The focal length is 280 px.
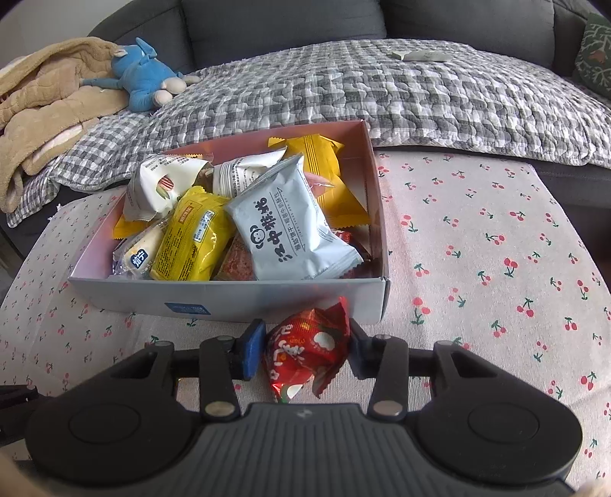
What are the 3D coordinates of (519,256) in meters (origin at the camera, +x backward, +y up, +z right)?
(-0.178, 0.003, 0.173)

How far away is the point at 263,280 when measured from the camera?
0.527ft

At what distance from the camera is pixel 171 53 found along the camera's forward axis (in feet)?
2.095

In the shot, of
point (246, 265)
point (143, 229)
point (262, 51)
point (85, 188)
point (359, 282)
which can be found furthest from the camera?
point (262, 51)

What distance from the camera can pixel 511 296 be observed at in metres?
0.159

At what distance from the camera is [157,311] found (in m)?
0.193

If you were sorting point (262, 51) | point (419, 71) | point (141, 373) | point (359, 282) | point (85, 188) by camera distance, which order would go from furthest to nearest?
point (262, 51)
point (85, 188)
point (419, 71)
point (359, 282)
point (141, 373)

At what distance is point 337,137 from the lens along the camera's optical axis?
10.83 inches

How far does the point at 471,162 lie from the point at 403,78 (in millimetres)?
130

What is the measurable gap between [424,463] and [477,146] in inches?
12.85

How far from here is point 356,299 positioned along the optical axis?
148mm

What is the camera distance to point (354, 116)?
283 millimetres

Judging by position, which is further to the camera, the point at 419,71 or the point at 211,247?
the point at 419,71

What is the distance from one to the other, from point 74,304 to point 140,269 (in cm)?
13.3

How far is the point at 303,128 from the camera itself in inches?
10.79

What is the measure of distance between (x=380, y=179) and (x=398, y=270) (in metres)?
0.111

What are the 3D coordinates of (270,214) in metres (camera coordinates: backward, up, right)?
(-0.166, 0.027, -0.019)

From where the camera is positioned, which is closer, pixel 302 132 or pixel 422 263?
pixel 422 263

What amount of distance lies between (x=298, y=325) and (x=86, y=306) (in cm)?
25.0

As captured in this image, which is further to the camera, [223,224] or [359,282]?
[223,224]

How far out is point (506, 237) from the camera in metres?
0.192

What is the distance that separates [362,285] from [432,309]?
0.213 feet

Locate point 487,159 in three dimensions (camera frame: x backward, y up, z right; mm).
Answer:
(-267, 118, 216)
